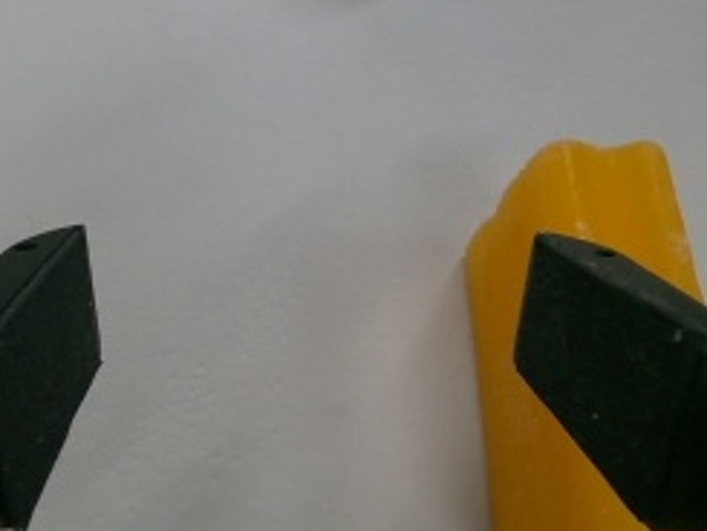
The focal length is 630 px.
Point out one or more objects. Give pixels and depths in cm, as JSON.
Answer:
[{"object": "block", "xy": [578, 373], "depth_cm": 9.7}]

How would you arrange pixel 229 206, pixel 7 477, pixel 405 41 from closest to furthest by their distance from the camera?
pixel 7 477, pixel 229 206, pixel 405 41

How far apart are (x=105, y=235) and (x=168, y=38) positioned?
0.085 meters

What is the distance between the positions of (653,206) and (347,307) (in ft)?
0.295

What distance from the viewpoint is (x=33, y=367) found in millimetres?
78

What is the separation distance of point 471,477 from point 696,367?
0.403 feet

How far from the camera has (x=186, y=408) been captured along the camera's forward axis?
18.2 centimetres

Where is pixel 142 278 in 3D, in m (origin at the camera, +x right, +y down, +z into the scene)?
(-0.068, 0.004, 0.195)

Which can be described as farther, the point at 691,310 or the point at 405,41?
the point at 405,41

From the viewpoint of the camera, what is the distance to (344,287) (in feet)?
0.676

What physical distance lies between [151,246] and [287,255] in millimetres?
45

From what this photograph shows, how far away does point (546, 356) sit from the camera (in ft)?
0.343

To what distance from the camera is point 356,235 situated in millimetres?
215

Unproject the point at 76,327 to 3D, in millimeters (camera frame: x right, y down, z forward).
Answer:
(-44, 10, 94)

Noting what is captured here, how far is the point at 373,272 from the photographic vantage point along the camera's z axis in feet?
0.689

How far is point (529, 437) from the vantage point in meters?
0.161

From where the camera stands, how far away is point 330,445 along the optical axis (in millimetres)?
185

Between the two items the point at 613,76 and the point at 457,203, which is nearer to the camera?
the point at 457,203
